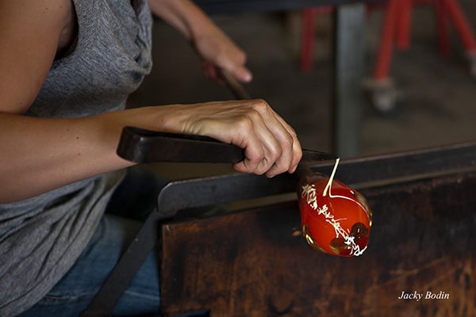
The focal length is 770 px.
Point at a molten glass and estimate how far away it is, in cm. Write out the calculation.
Location: (333, 215)
Opposite edges: (307, 176), (359, 254)
Apparent span = sqrt((359 - 307)^2 + (254 - 176)^2) = 94 px
Physical span: about 9.0 cm
Distance = focal length * physical span / apparent span = 770 * 9.0 / 94 = 73.7 cm
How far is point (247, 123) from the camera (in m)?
0.694
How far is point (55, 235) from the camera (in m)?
0.831
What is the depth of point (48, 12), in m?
0.719
